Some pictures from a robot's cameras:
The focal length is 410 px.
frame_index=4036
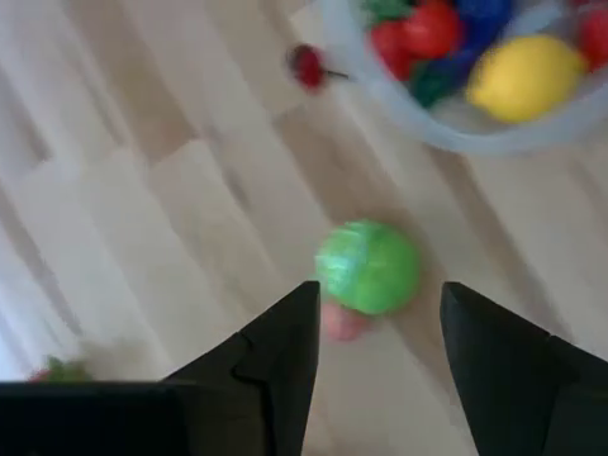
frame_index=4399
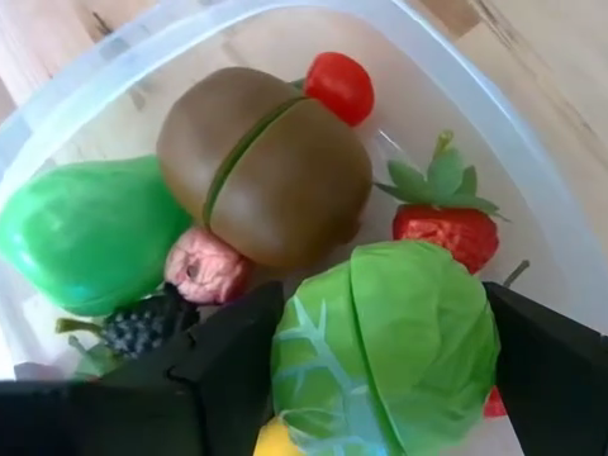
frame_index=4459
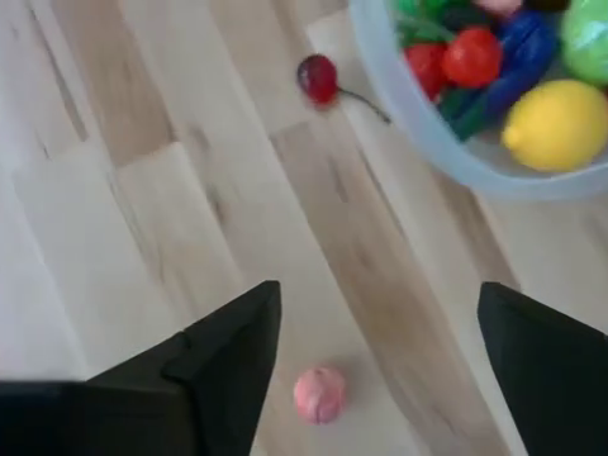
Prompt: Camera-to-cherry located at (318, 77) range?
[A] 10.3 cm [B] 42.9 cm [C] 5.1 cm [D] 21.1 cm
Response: [D]

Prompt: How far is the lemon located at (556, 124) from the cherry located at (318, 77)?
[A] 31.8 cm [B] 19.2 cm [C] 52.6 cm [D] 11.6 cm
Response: [D]

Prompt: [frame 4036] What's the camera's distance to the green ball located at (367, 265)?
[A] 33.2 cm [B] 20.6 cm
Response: [B]

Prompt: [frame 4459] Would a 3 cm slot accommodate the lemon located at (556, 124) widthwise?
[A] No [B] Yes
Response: [A]

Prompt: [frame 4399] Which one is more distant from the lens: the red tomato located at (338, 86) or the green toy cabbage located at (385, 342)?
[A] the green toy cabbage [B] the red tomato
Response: [B]

